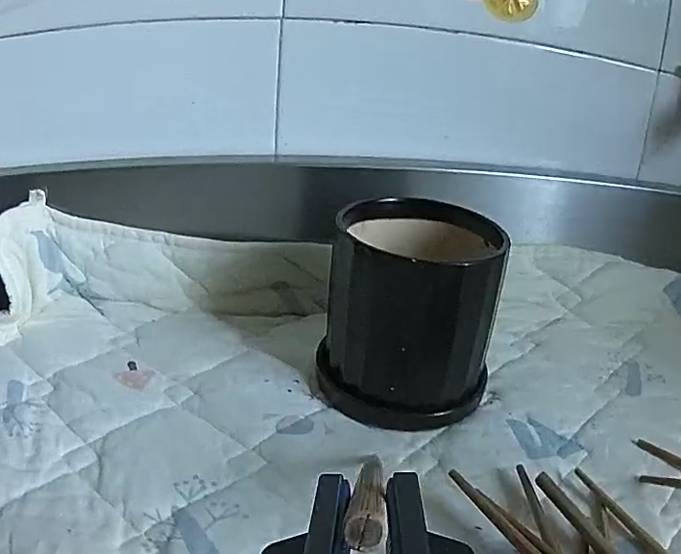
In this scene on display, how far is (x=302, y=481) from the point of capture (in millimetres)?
300

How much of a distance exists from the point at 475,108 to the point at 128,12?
282 millimetres

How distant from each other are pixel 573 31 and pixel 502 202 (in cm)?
16.2

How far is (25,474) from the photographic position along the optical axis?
282mm

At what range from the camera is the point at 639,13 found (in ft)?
1.42

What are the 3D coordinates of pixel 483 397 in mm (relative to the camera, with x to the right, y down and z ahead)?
(95, 79, 378)

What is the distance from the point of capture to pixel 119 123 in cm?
42.7

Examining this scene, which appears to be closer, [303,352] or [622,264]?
[303,352]

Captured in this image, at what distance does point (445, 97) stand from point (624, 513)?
0.33m

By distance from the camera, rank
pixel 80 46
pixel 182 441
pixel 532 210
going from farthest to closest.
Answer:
pixel 532 210 > pixel 80 46 > pixel 182 441

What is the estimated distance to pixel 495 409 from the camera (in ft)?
1.21

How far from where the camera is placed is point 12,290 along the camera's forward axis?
0.38 meters

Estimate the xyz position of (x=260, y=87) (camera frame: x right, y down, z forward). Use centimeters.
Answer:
(-6.1, -14.5, 43.2)

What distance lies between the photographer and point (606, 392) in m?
0.39

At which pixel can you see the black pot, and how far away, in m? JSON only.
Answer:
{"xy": [416, 322], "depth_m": 0.321}

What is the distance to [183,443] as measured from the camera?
31.9 centimetres

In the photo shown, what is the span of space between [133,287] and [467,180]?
0.895 ft

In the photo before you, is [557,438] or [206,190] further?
[206,190]
